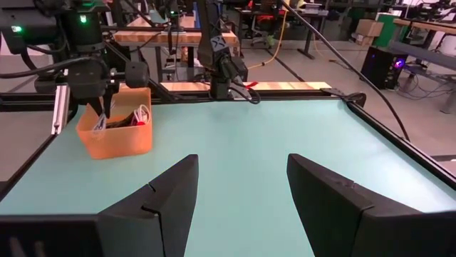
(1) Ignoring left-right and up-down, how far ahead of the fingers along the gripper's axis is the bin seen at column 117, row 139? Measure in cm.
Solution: 28.2 cm
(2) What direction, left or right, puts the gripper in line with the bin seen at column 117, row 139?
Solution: left
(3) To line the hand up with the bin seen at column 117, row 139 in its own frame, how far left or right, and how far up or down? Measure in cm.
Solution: left by 20.6 cm, down by 11.1 cm
